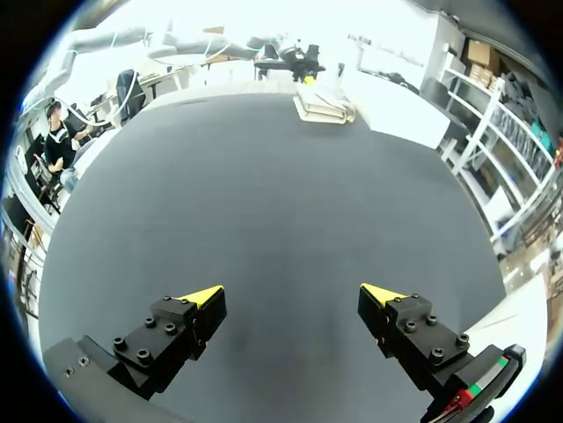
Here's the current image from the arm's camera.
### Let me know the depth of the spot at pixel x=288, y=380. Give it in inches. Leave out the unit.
6.0

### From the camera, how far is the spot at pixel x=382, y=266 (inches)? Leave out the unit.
9.7

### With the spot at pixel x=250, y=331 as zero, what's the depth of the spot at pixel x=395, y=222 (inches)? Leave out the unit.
4.5

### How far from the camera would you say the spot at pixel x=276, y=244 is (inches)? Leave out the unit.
10.0

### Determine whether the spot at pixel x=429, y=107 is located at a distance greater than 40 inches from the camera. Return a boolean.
False

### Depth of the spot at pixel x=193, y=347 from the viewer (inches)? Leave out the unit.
2.5

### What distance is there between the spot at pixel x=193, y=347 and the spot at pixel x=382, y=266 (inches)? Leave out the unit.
10.1

